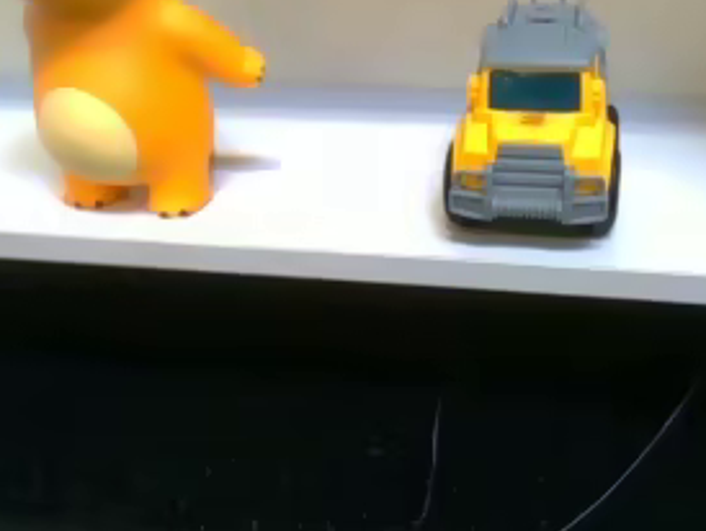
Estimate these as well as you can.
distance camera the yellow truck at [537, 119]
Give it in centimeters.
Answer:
roughly 28.8 cm
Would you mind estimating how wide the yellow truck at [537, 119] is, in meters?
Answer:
roughly 0.053 m
